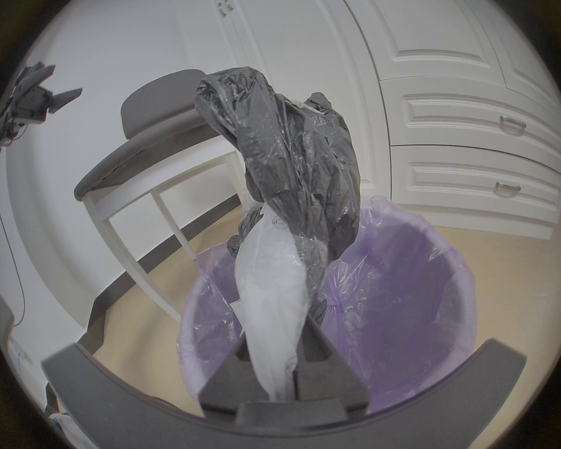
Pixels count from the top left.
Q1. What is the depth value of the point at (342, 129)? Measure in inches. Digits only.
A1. 3.1

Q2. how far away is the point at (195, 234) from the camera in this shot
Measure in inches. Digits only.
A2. 35.7

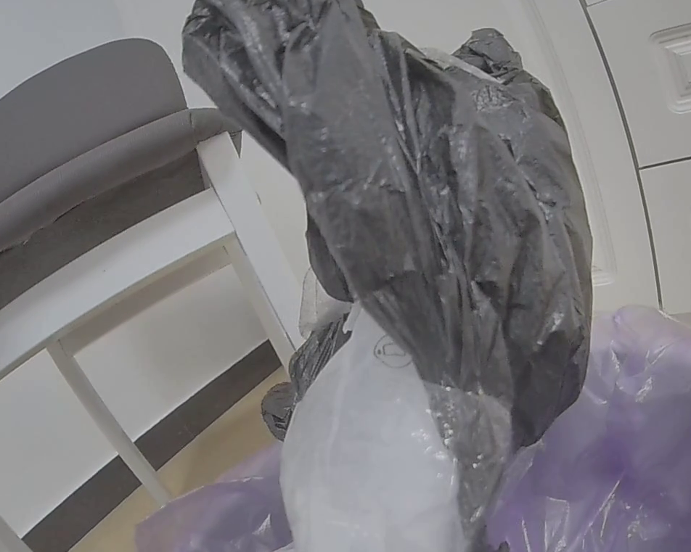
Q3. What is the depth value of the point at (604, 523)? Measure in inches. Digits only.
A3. 4.4

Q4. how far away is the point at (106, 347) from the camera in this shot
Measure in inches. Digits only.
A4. 32.5

